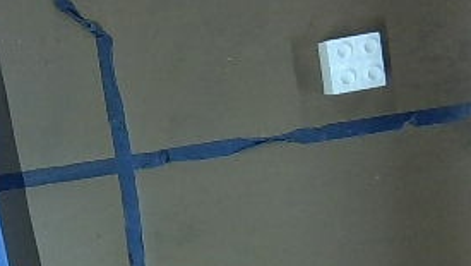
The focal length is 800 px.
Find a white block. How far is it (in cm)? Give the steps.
Pixel: (351, 62)
Opposite edges: (320, 69), (382, 58)
Size in the image = sqrt((382 - 320)**2 + (69 - 58)**2) = 63 px
Physical size ~ 3.6 cm
Distance from the camera = focal length * physical size / size in the image = 800 * 3.6 / 63 = 45.7 cm
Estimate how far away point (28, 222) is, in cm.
49.2
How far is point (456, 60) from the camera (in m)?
0.486
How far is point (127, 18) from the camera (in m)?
0.475
